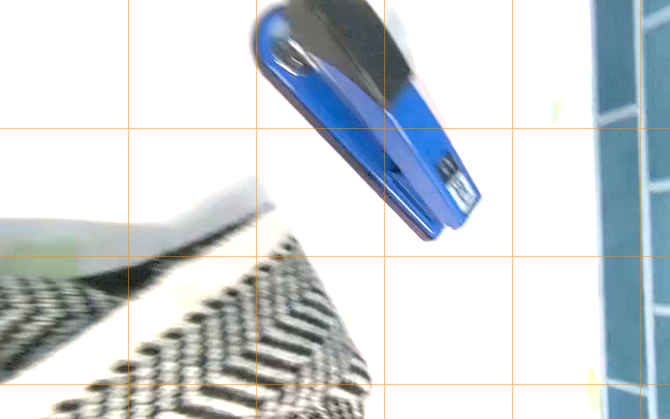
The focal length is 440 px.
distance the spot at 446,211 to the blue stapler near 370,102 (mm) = 73
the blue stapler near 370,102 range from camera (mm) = 214
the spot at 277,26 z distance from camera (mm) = 233
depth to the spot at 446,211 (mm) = 246
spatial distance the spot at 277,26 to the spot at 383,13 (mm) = 81
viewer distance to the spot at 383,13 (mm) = 282
